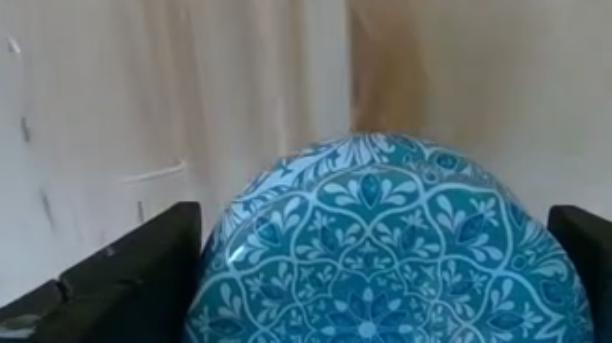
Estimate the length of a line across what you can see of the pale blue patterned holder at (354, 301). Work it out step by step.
Real span ≈ 5.4 cm
Endpoints: (194, 301), (586, 301)
Apparent span = 586 − 194 = 392 px
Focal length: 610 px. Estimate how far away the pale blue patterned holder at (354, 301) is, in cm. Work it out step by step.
Depth = focal length × real span / apparent span = 610 × 5.4 / 392 = 8.4 cm
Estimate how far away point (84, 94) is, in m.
0.117
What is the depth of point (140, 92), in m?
0.118
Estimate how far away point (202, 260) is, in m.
0.092
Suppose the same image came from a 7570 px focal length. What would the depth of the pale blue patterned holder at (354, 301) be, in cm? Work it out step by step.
Depth = focal length × real span / apparent span = 7570 × 5.4 / 392 = 104.3 cm
